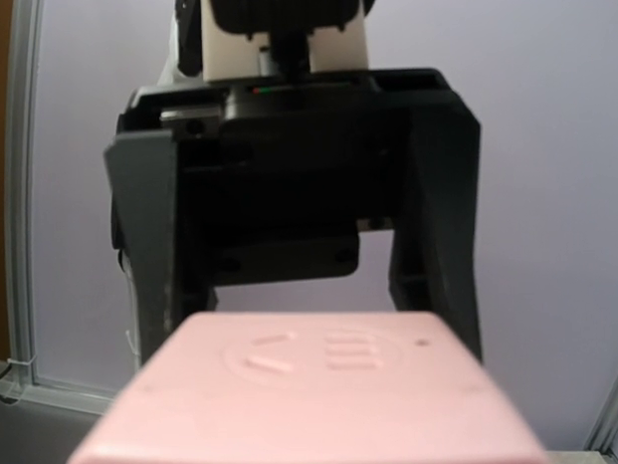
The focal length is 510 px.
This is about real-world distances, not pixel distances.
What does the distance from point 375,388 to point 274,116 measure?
0.282 feet

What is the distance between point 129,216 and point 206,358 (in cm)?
5.3

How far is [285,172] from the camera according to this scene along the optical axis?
0.151m

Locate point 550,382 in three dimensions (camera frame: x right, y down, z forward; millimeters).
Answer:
(419, 261, 812)

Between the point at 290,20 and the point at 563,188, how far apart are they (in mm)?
701

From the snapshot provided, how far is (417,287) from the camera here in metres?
0.155

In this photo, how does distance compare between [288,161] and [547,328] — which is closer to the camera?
[288,161]

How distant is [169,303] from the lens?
0.370 feet

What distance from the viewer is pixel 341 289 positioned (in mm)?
724

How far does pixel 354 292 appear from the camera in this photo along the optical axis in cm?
72.6

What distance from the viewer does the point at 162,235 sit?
0.120 m

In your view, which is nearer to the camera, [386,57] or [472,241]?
[472,241]

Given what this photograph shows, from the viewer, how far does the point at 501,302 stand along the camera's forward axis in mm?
754

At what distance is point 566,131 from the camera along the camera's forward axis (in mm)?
681

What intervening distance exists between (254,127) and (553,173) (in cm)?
67.6

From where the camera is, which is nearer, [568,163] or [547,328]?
[568,163]

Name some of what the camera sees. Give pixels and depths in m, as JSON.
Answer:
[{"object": "cube", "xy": [316, 389], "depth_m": 0.072}]

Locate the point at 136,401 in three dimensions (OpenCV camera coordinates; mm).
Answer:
(-24, 24, 67)
